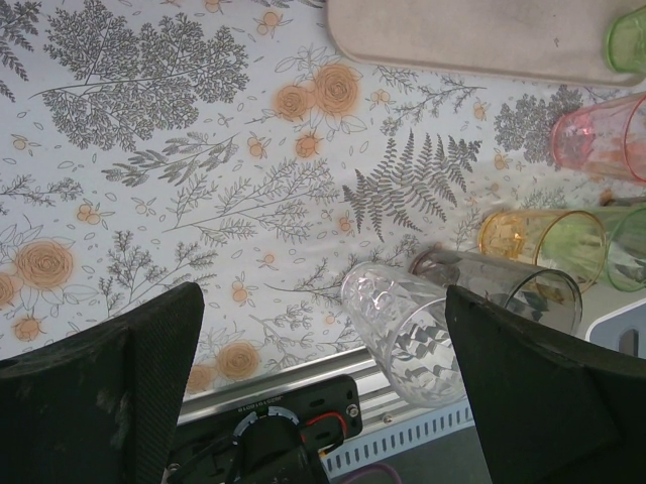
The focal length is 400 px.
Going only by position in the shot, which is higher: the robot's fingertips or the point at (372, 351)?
The robot's fingertips are higher in the shot.

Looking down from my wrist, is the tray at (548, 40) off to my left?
no

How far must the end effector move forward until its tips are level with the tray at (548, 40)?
Estimated 337 millimetres.

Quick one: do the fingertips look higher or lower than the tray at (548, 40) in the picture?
In the picture, the fingertips appear lower than the tray at (548, 40).

